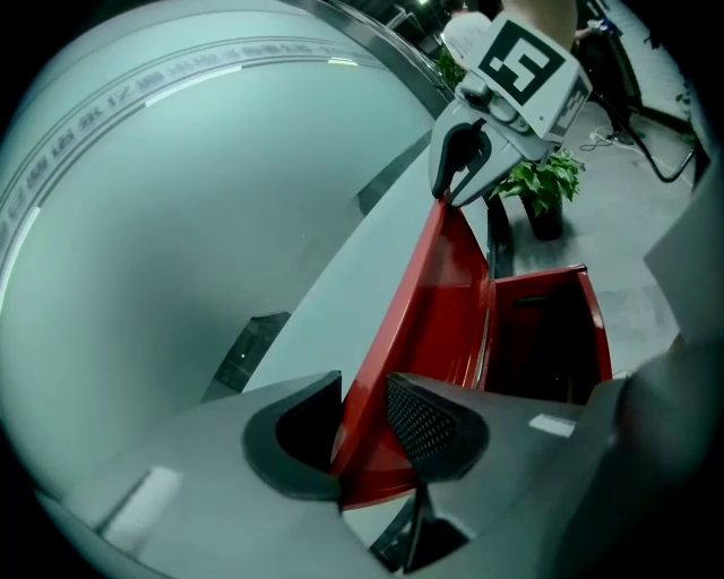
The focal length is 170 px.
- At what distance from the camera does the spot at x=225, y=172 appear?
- I'd estimate 169 millimetres.
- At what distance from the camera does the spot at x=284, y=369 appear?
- I'd estimate 203 millimetres.
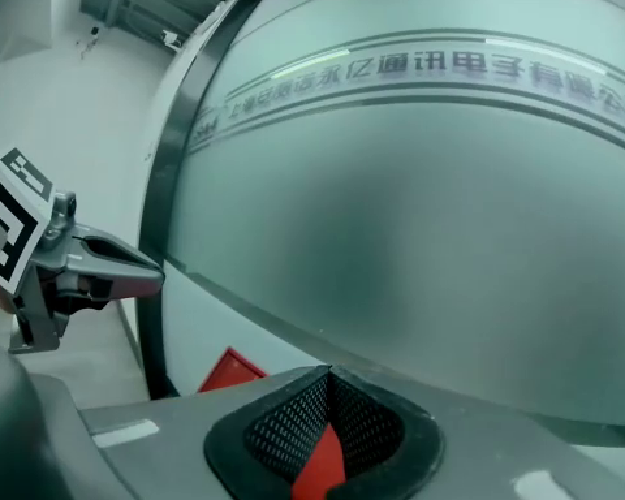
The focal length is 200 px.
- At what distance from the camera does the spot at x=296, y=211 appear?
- I'd estimate 370 millimetres.
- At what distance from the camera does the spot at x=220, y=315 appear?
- I'd estimate 487 millimetres.
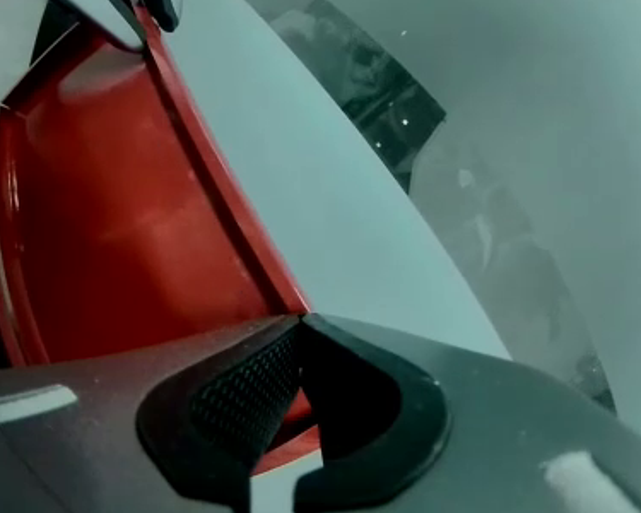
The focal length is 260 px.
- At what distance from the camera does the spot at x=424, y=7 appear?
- I'd estimate 96 millimetres.
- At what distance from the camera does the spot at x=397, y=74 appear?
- I'd estimate 116 millimetres.
